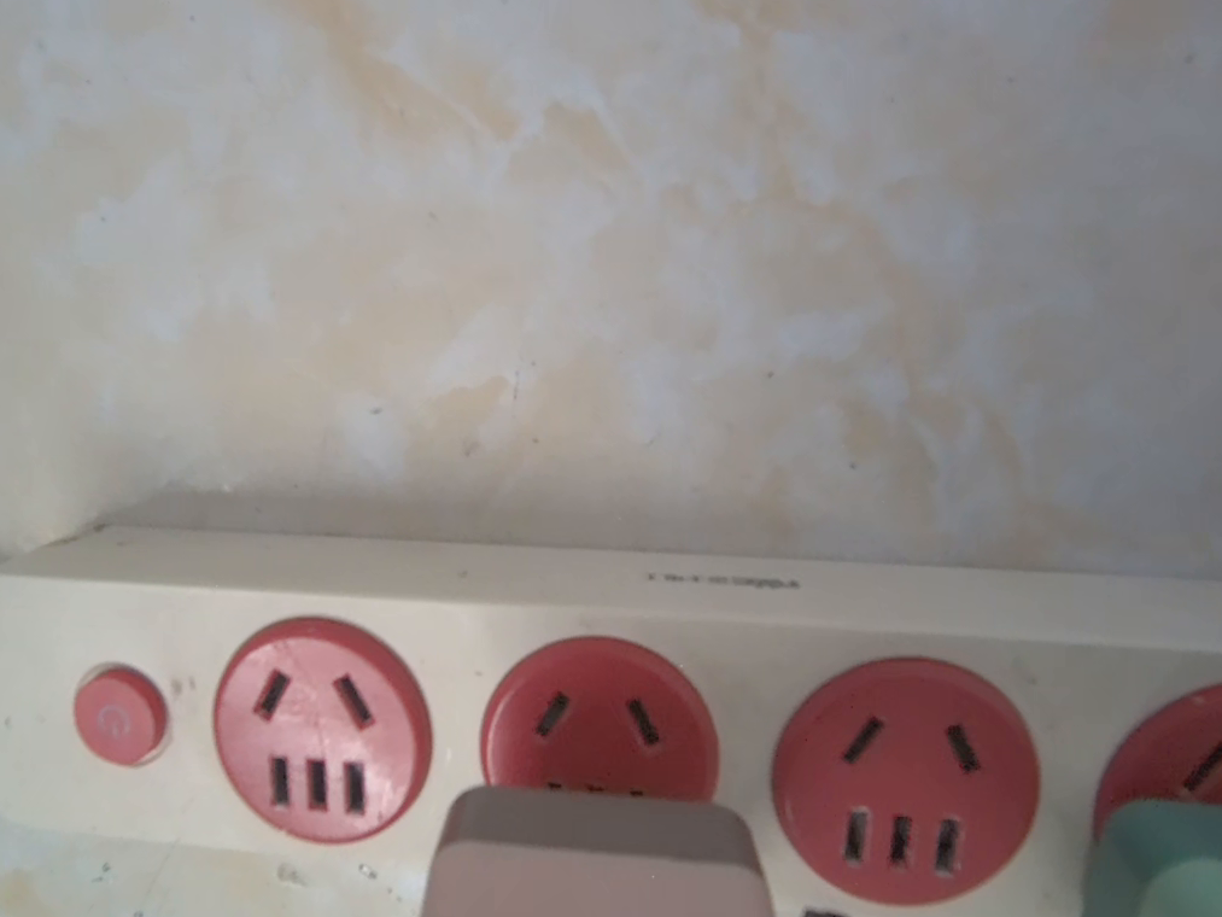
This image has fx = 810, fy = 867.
width of the red button seen at <120, 716>? I need it in inches. Answer in JSON.
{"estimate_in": 0.6}
Tell which is farther away: the pinkish plug seen at <582, 850> or the red button seen at <120, 716>. Answer in JSON.
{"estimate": "red button"}
Between the red button seen at <120, 716> and the pinkish plug seen at <582, 850>, how far is it? I need it in inches. Answer in JSON.
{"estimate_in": 3.6}
